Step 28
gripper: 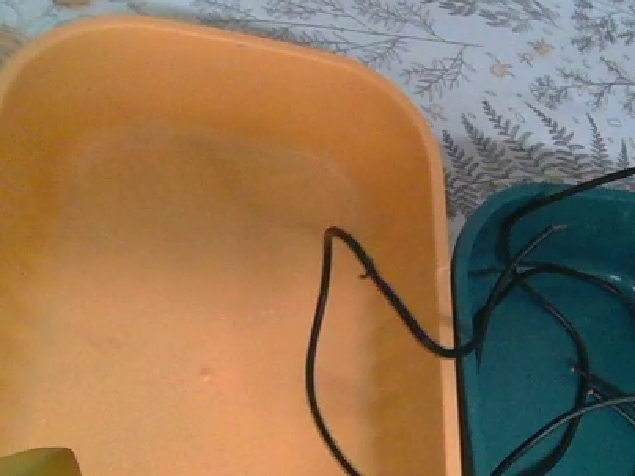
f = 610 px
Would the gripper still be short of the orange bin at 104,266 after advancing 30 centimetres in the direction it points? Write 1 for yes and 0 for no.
0

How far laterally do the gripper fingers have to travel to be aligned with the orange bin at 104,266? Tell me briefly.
My estimate is 11.4 centimetres to the left.

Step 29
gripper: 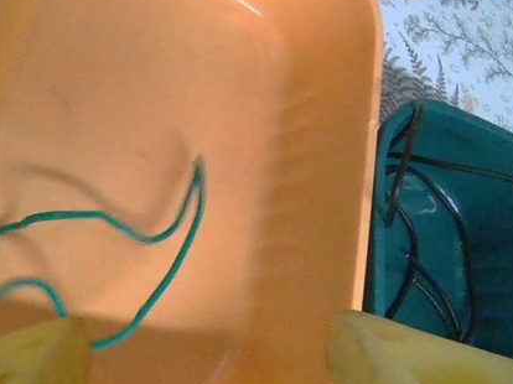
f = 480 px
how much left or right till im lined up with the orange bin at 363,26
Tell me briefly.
It comes to 7.5 centimetres to the right.

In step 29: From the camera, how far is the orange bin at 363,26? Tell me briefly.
About 22.6 centimetres from the camera.

